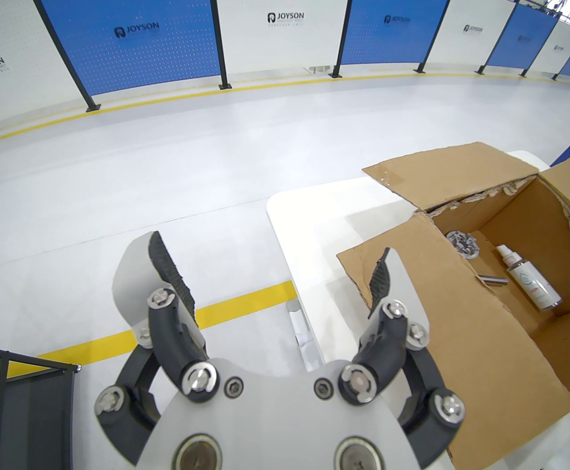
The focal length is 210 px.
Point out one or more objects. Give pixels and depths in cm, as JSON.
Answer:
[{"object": "white table", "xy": [312, 232], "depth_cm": 43.1}, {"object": "box", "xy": [468, 320], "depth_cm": 19.4}]

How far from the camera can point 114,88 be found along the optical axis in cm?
203.6

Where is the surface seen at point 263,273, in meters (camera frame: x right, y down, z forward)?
(-0.068, 0.178, 1.109)

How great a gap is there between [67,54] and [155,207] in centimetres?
189.0

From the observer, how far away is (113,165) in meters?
1.560

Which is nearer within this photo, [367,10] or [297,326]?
[297,326]

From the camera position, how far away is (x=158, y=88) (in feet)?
7.157

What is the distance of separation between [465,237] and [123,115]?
2.719m

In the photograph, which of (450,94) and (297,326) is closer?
(297,326)

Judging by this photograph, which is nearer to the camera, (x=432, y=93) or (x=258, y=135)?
(x=258, y=135)

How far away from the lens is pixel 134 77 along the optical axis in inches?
79.93

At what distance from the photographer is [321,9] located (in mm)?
2083

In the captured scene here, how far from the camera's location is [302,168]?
160.0 cm

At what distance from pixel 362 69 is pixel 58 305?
380.9 cm

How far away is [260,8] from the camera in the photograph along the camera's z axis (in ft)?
6.353

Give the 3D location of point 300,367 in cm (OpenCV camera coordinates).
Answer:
(9.8, 53.0, 86.9)

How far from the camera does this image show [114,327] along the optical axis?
0.929 metres

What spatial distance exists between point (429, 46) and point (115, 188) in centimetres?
423.4
